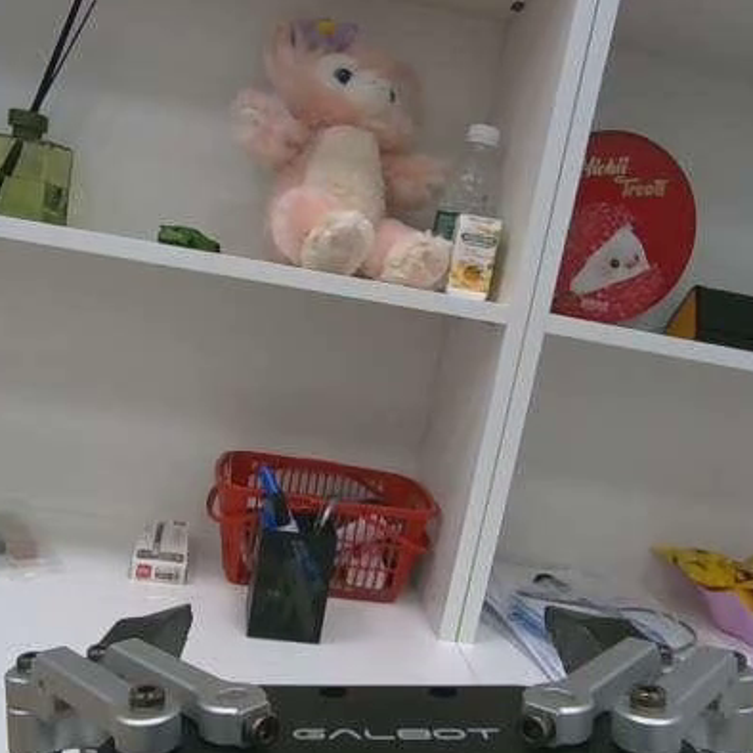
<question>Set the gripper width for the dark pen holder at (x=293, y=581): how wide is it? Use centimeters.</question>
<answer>6.3</answer>
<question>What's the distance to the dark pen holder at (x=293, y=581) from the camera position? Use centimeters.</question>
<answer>65.0</answer>
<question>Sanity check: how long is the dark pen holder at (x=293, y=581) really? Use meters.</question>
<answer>0.113</answer>
